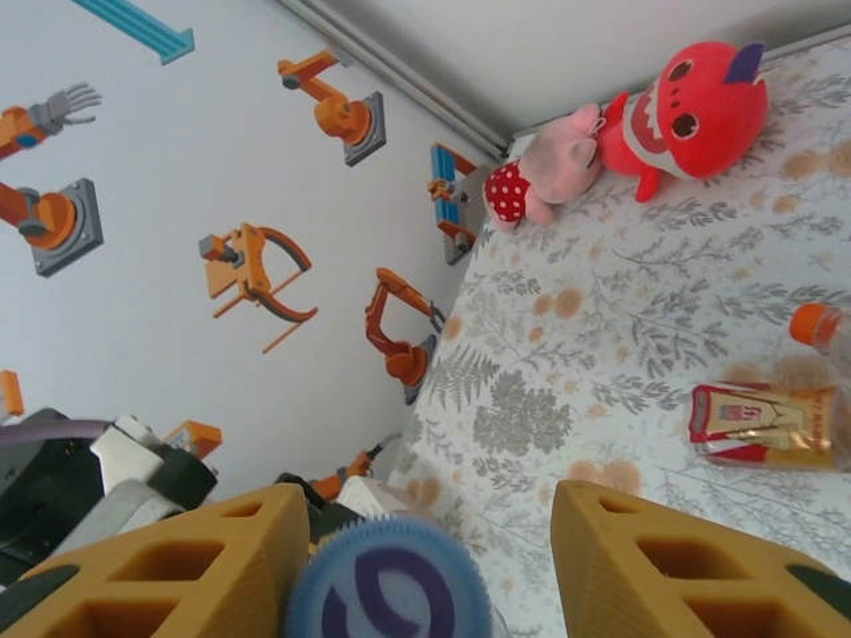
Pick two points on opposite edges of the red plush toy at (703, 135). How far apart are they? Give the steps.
Actual span ≈ 11.0 cm
Endpoints: (661, 75), (727, 168)
Span in the image = √((727 − 661)² + (168 − 75)²) = 114 px
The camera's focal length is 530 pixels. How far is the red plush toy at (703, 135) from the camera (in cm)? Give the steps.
Depth = focal length × actual span ÷ span in the image = 530 × 11.0 ÷ 114 = 51.1 cm
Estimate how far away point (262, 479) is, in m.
0.76
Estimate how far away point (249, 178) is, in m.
0.72
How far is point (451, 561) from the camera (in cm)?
7.2
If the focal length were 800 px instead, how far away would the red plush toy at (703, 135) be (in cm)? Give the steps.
Depth = focal length × actual span ÷ span in the image = 800 × 11.0 ÷ 114 = 77.2 cm
